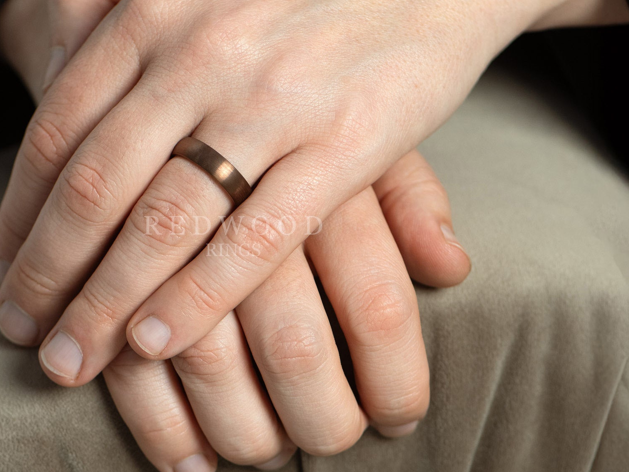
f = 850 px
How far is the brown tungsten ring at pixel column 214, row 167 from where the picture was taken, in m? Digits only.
0.19
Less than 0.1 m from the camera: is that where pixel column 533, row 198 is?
no
